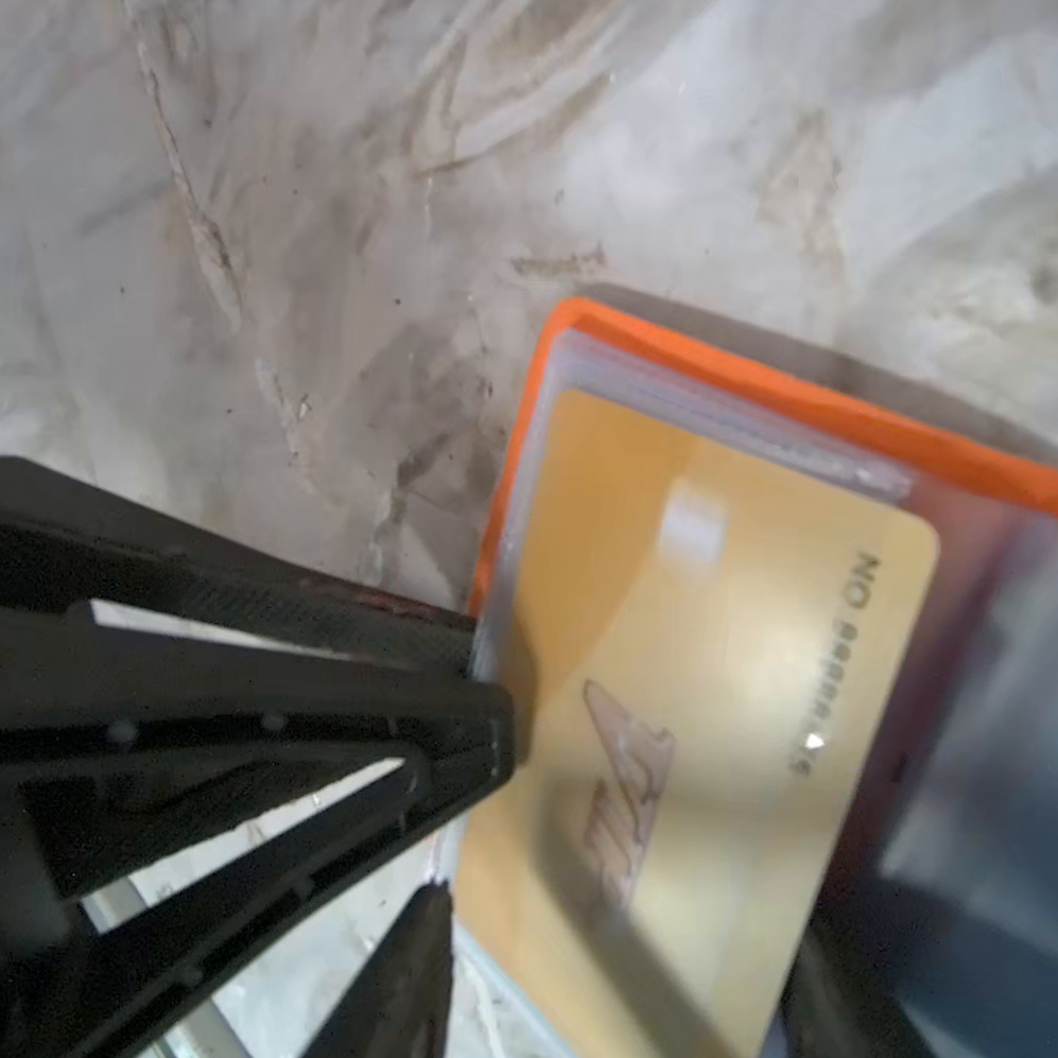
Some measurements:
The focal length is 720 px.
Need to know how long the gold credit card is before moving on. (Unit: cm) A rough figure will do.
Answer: approximately 8 centimeters
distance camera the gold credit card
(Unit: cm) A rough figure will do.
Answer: approximately 9 centimeters
